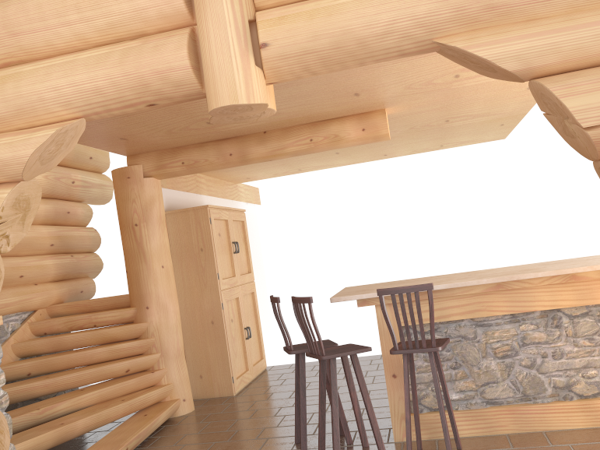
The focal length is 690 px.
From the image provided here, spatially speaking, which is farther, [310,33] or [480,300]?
[480,300]

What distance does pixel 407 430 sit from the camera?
505 centimetres

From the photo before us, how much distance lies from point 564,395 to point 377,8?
340 centimetres

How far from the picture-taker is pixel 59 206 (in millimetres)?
8490

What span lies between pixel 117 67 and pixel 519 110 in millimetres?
5990

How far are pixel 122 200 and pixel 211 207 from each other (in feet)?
4.09

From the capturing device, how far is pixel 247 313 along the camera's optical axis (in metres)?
9.76

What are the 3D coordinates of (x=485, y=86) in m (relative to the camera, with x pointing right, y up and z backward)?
(1.84, 1.37, -7.06)

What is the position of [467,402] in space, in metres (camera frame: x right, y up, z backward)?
(1.36, -1.45, -5.65)

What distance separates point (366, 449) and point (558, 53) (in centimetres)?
333

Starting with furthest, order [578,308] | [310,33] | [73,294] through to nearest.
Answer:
[73,294] → [578,308] → [310,33]

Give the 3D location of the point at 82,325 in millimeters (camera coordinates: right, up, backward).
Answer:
(-2475, -1139, -7713)

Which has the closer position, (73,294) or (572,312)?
(572,312)

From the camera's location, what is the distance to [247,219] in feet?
42.4

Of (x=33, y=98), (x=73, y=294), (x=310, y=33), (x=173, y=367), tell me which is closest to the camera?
(x=310, y=33)

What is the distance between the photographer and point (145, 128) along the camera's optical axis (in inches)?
258

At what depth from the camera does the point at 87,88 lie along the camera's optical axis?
4.40 m

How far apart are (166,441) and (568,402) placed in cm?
368

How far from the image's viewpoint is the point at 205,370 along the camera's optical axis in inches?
337

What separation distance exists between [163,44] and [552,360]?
12.5 ft

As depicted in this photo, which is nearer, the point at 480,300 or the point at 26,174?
the point at 26,174

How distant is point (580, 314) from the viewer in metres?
5.50

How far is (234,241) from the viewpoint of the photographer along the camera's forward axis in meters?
9.38
